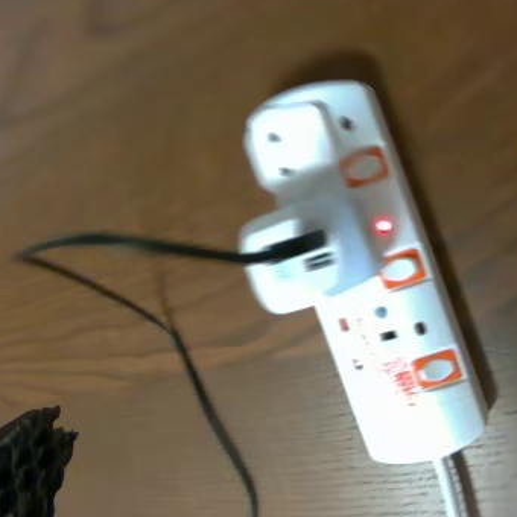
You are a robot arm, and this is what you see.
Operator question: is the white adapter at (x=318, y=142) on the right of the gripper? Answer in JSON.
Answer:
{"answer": true}
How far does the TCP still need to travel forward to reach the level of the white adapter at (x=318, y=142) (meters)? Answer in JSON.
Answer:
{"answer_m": 0.179}
